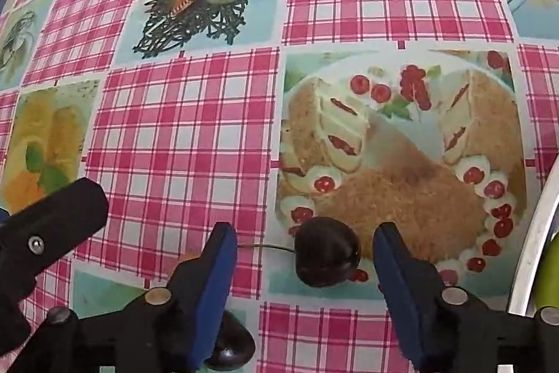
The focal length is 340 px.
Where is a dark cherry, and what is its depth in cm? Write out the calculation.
Pixel: (327, 251)
Opposite edges: (322, 216), (333, 286)
Apparent size = √((333 - 322)² + (286 - 216)²) = 71 px
Physical size ≈ 2.7 cm
Depth = focal length × physical size / apparent size = 340 × 2.7 / 71 = 12.9 cm
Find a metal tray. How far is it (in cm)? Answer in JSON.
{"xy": [551, 206], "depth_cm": 9.5}
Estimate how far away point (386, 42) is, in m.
0.162
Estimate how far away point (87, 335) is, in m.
0.062
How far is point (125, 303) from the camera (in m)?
0.150
